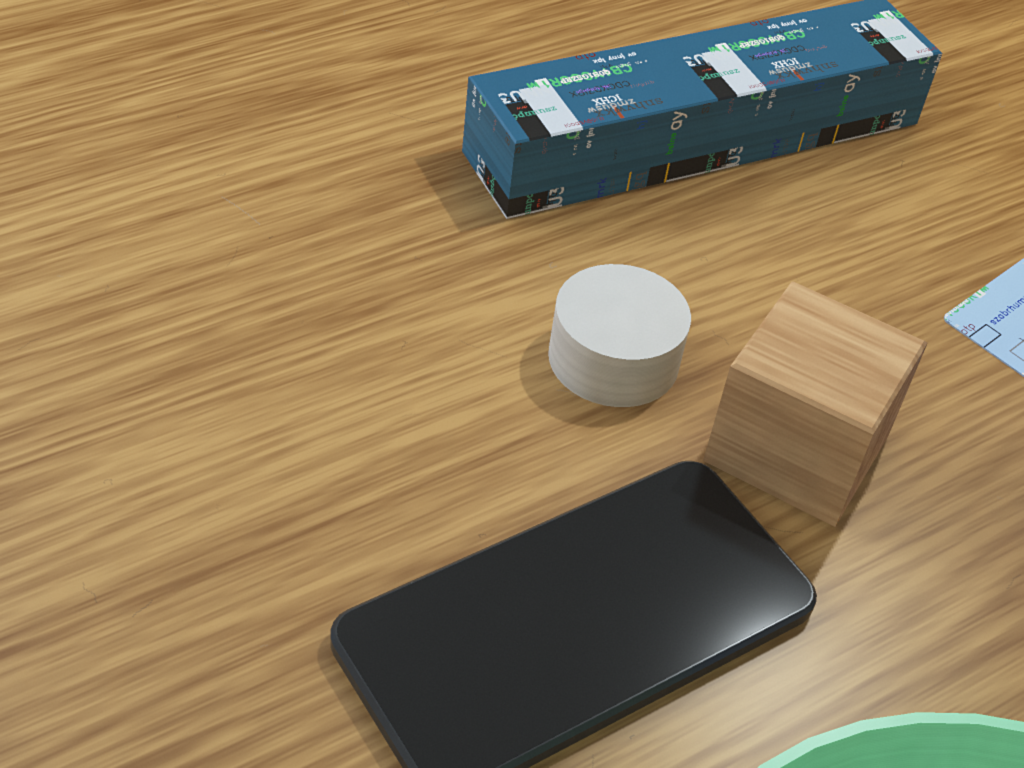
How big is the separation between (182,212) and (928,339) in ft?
0.96

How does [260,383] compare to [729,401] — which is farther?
[260,383]

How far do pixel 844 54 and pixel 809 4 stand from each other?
10.7cm

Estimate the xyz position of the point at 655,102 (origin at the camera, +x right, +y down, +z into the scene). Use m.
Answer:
(0.057, -0.112, 0.590)

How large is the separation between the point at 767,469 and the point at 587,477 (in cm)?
6.1

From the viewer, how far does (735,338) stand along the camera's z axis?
0.56 metres

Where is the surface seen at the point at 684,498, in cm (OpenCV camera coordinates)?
(5.7, 3.8, 49.3)

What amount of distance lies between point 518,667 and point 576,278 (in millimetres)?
156

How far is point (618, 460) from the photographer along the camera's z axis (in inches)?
20.16

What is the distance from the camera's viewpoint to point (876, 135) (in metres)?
0.65

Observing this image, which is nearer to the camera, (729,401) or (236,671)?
(236,671)

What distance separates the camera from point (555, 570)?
18.41 inches

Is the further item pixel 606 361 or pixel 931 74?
pixel 931 74

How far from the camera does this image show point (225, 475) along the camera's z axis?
49.2cm

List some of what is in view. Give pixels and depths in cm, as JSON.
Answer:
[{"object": "phone", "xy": [570, 623], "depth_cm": 45.5}, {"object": "cube", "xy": [812, 401], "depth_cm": 47.1}]

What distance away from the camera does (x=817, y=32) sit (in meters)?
0.64

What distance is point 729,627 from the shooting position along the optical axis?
1.506 ft

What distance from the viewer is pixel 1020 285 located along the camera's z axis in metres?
0.59
